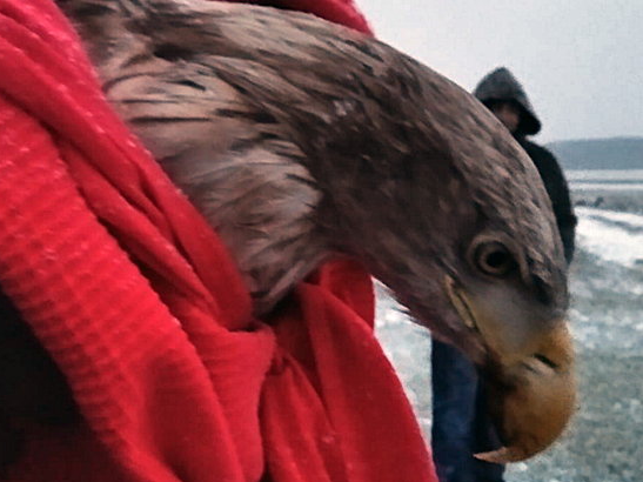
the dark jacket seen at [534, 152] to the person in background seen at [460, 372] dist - 0.9 meters.
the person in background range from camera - 4.9 meters.
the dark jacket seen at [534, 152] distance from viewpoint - 4.8 meters.
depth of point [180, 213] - 2.5 meters.
